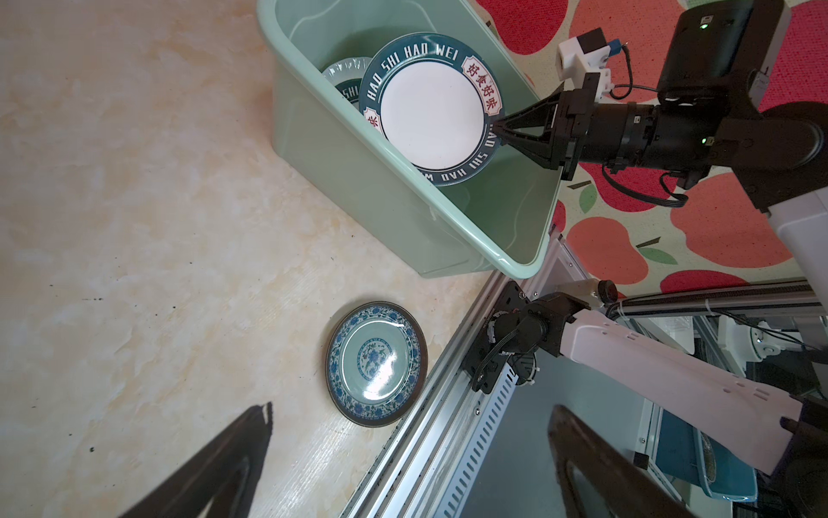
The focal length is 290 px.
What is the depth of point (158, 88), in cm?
34.8
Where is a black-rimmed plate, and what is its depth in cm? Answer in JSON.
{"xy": [377, 353], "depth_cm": 41.0}
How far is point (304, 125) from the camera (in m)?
0.309
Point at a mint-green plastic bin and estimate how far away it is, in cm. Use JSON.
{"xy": [472, 225], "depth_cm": 29.0}
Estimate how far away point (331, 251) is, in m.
0.410
